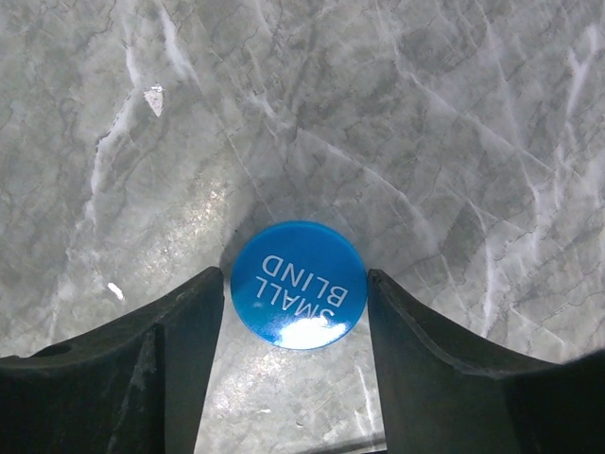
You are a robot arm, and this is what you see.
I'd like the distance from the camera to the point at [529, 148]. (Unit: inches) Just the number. 5.4
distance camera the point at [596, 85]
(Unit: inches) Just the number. 5.1
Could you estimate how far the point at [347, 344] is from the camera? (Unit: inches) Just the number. 6.3
